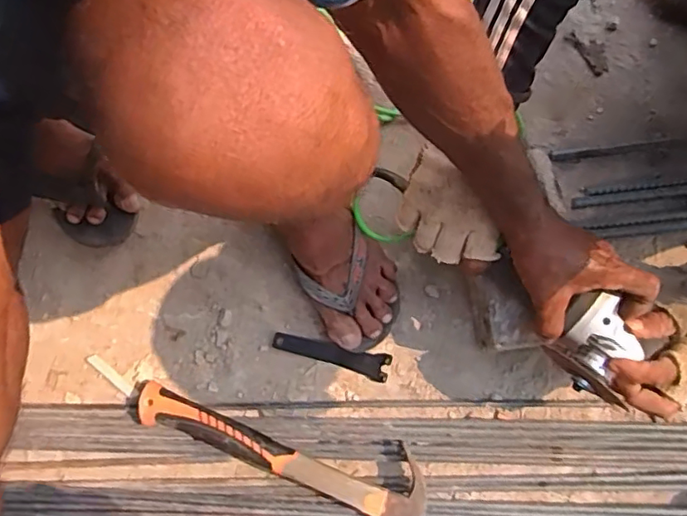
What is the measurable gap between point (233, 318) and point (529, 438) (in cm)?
36.6

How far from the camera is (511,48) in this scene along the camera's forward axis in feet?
1.520

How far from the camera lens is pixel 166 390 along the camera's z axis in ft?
2.129

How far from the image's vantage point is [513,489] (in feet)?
2.106

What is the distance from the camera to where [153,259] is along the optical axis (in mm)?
703

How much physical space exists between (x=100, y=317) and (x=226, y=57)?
0.573 meters

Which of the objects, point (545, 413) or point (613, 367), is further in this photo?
point (545, 413)

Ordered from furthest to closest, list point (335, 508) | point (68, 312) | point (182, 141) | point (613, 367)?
1. point (68, 312)
2. point (335, 508)
3. point (613, 367)
4. point (182, 141)

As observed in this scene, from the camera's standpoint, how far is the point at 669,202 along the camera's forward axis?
0.686m

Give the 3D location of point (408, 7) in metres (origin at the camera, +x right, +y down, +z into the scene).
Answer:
(0.039, -0.148, 0.328)

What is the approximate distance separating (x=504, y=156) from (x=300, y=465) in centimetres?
39.2

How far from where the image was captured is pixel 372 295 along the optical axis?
25.28 inches

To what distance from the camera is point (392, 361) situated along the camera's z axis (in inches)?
26.29

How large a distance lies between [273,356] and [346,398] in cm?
9.8

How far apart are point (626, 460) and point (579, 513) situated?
78mm

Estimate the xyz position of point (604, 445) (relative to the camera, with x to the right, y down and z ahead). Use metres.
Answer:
(0.292, 0.210, 0.641)

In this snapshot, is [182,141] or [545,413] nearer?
[182,141]

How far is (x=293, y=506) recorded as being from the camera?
635mm

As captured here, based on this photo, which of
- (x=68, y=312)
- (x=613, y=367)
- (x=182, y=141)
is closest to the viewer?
(x=182, y=141)

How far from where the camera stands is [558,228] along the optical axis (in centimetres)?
49.1

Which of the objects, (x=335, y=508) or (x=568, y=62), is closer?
(x=335, y=508)

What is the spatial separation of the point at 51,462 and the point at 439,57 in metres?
0.623

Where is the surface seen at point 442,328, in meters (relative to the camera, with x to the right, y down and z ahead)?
(0.117, 0.083, 0.671)
